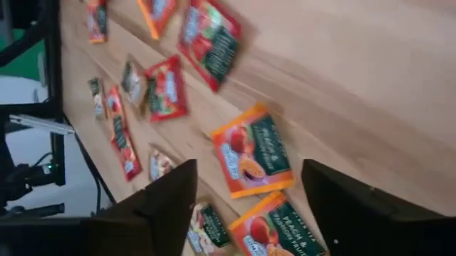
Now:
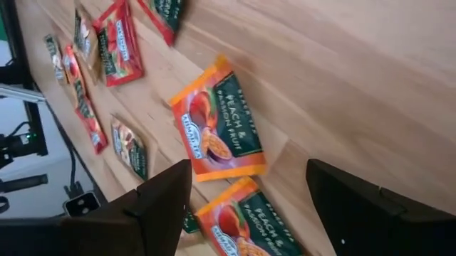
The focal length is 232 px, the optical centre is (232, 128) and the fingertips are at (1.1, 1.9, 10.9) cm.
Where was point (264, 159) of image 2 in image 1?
[292, 176]
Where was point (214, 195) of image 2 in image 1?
[246, 209]
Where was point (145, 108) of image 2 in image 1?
[185, 140]
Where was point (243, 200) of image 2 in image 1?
[273, 211]
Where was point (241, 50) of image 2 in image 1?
[273, 98]
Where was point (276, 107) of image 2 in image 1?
[298, 137]
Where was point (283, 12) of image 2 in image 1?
[304, 74]
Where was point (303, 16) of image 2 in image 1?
[316, 77]
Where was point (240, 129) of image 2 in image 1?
[273, 153]
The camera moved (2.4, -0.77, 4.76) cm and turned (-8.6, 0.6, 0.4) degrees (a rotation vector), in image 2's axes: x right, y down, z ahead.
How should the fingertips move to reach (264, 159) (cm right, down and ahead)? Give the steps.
Match in image 1: (292, 176)
Lens distortion: small
Without the rotation = (292, 176) rotated by (8.6, -0.6, -0.4) degrees = (288, 140)
Disparity in x = 288 - 264 = 24 px
Pixels from centre = 288 - 232 = 56 px
Depth = (focal length * move right - pixels from centre * move ahead) / disparity = (232 * 2.4 - 56 * 4.76) / 24 = (556.8 - 266.56) / 24 = 290.24 / 24 = 12.1 cm
Right of the camera = (x - centre x) * depth / focal length = (264 - 232) * 12.1 / 232 = 1.7 cm
Down from the camera = (y - centre y) * depth / focal length = (159 - 128) * 12.1 / 232 = 1.6 cm
Offset = (right, down, depth) - fingertips = (1.7, 1.6, 12.1) - (1.1, 1.9, 10.9) = (0.6, -0.3, 1.2) cm
Would the fingertips close on that exact spot? maybe
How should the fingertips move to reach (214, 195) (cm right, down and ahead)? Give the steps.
Match in image 1: (246, 209)
Lens distortion: small
Without the rotation = (246, 209) rotated by (8.6, -0.6, -0.4) degrees = (243, 171)
Disparity in x = 243 - 214 = 29 px
Pixels from centre = 243 - 232 = 11 px
Depth = (focal length * move right - pixels from centre * move ahead) / disparity = (232 * 2.4 - 11 * 4.76) / 29 = (556.8 - 52.36) / 29 = 504.44 / 29 = 17.4 cm
Right of the camera = (x - centre x) * depth / focal length = (214 - 232) * 17.4 / 232 = -1.3 cm
Down from the camera = (y - centre y) * depth / focal length = (195 - 128) * 17.4 / 232 = 5.0 cm
Offset = (right, down, depth) - fingertips = (-1.3, 5.0, 17.4) - (1.1, 1.9, 10.9) = (-2.4, 3.1, 6.5) cm
Would the fingertips close on that exact spot? no
